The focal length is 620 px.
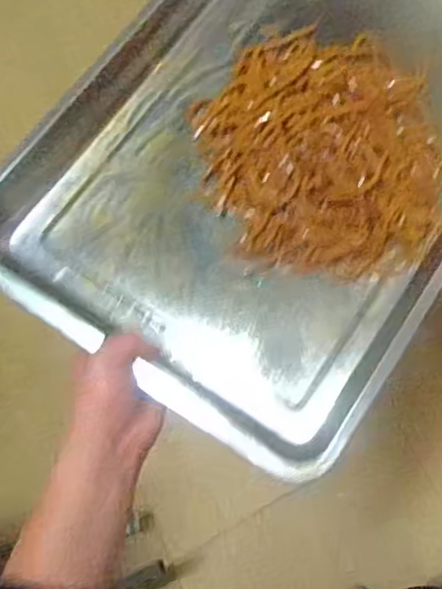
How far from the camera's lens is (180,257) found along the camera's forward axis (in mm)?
595

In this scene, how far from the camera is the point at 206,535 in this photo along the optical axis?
133.5cm

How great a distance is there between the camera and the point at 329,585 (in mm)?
1348

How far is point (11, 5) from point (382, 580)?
188.0cm

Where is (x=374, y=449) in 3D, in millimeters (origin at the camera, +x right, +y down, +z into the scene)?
(355, 352, 1390)

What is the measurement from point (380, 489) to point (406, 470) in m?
0.07

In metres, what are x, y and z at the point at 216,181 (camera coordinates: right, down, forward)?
(-0.001, -0.109, 0.595)

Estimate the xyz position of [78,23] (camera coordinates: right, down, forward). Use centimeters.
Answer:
(-43.0, -85.7, 202.5)

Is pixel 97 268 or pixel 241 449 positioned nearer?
pixel 241 449

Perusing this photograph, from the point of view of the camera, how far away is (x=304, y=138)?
56.5 centimetres

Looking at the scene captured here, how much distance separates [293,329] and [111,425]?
0.18 metres

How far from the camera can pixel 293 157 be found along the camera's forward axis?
22.12 inches

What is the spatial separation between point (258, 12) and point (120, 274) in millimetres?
313

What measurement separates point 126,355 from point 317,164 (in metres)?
0.24

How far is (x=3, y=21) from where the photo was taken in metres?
1.96

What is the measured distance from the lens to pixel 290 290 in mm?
574

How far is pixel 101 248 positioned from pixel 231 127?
166mm

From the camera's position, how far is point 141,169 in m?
0.61

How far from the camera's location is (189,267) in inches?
23.32
